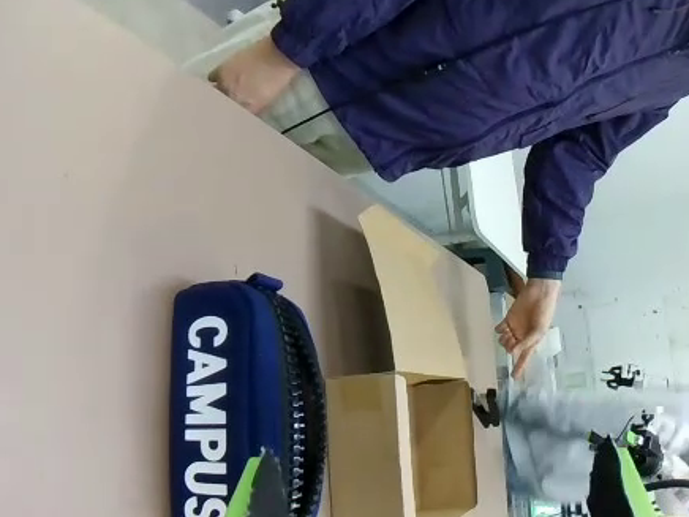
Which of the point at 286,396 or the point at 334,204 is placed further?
the point at 334,204

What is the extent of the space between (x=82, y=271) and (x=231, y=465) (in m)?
0.170

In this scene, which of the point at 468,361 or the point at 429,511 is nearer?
the point at 429,511

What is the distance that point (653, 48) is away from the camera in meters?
0.608

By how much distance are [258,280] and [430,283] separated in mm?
380

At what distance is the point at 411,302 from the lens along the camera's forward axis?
0.675 metres

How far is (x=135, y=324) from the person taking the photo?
40.5 centimetres

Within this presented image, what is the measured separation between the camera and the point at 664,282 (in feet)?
10.418

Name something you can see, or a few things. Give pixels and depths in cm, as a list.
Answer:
- navy zippered pouch (236,416): 38.8 cm
- open brown cardboard box (405,456): 55.9 cm

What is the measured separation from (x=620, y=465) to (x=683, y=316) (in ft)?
11.832

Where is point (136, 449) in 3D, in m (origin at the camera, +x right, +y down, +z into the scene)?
(-0.153, 0.135, 0.380)

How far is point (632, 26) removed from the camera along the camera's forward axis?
1.900ft

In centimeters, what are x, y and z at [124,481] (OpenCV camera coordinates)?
(-15.9, 15.4, 36.4)

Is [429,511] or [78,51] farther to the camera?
[429,511]

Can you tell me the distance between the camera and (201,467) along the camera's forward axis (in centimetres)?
38.7

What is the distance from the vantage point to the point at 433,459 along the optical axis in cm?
76.8

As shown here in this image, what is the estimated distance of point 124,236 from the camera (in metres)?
0.411

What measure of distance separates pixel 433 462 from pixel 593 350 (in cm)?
293.8
